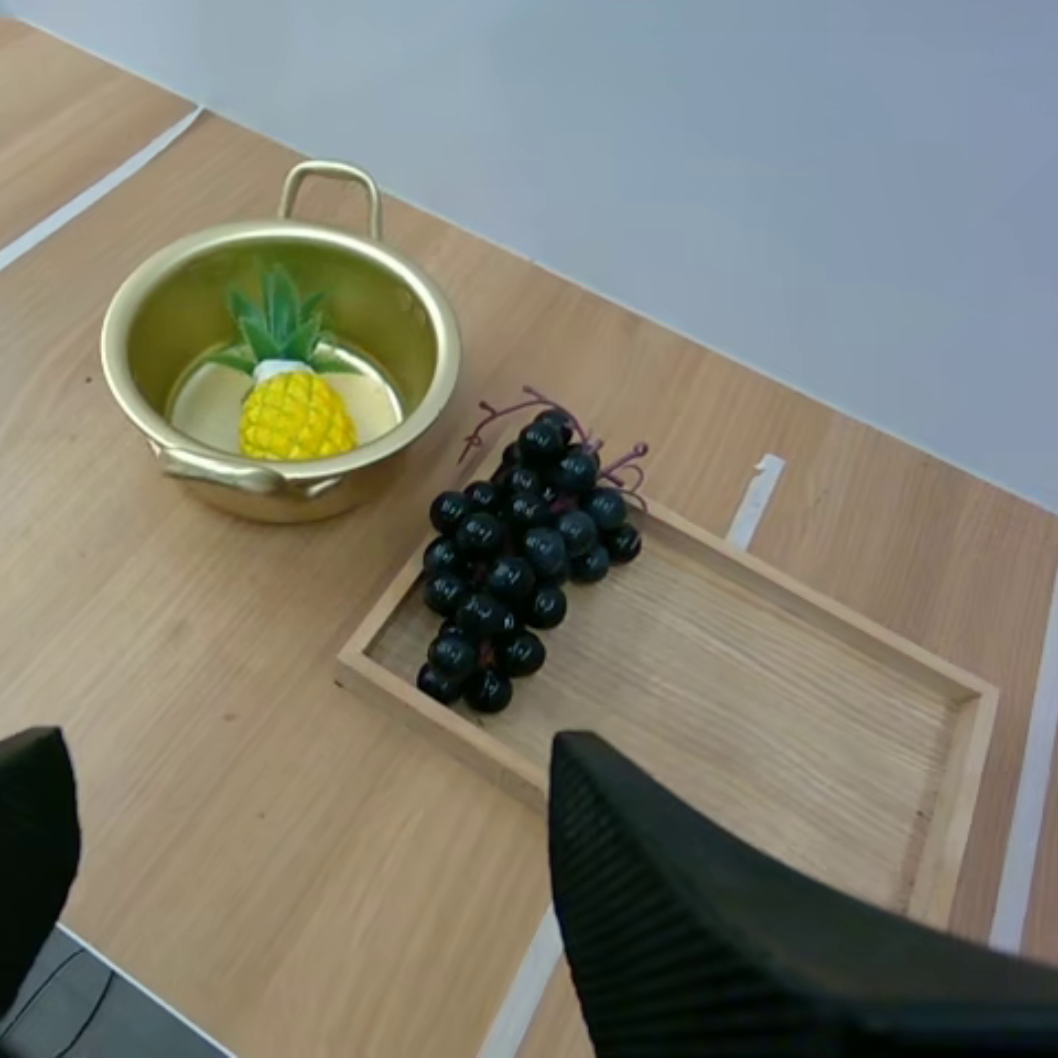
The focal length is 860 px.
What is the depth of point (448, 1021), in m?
0.318
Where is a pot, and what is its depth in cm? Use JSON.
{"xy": [391, 314], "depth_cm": 44.4}
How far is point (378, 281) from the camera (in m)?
0.440
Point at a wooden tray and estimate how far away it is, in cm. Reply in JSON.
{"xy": [812, 728], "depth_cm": 38.6}
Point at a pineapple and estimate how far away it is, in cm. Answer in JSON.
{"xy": [294, 408], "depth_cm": 39.6}
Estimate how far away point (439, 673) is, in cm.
35.1
